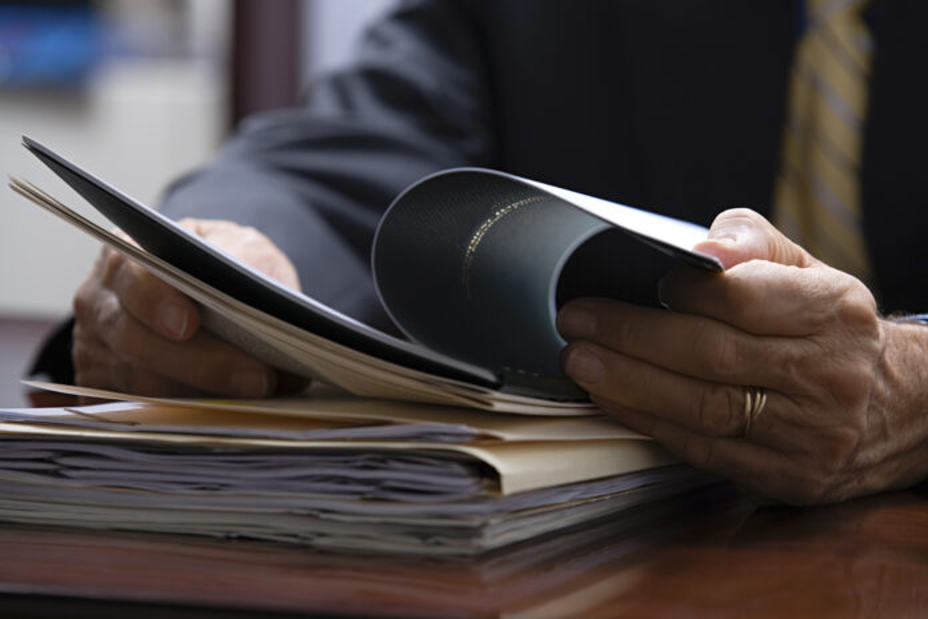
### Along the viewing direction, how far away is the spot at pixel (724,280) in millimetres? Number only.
609

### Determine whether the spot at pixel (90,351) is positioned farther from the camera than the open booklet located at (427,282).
Yes.

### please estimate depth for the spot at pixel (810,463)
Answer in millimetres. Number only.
648

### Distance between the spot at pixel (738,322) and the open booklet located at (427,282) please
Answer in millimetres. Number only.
129

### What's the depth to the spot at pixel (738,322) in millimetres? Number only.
612

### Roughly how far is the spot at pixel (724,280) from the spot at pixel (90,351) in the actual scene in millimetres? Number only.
357

